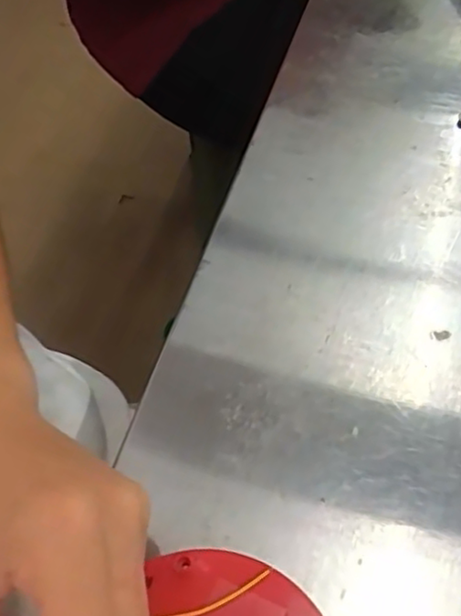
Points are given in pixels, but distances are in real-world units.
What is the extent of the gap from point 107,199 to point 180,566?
1227 millimetres

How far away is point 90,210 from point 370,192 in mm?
1140

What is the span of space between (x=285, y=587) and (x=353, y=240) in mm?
194

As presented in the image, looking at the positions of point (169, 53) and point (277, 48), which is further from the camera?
point (169, 53)

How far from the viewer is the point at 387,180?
0.389 meters

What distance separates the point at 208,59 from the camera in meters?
0.660

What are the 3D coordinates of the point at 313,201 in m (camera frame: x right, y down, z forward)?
(0.053, -0.067, 0.394)

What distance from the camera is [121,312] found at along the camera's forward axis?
1.434m

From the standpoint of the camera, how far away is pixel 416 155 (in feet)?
1.306

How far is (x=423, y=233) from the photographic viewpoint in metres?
0.368

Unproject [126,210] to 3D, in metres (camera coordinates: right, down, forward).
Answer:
(-0.224, -0.215, 1.410)

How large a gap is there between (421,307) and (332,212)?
86 mm

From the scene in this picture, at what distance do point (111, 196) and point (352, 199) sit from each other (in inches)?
43.63

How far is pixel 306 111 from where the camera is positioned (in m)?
0.434

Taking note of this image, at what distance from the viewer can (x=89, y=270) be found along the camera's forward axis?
1.455m

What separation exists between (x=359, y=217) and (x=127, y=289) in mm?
1090

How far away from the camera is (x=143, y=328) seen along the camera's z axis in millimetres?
1421

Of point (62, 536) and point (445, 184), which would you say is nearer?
point (62, 536)

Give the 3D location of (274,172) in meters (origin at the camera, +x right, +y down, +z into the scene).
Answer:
(0.029, -0.089, 0.411)

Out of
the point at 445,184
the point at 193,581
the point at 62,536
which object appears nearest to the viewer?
the point at 62,536

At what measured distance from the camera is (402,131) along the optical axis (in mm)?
413

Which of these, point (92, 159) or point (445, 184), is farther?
point (92, 159)

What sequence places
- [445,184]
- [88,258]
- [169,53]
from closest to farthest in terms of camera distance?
1. [445,184]
2. [169,53]
3. [88,258]
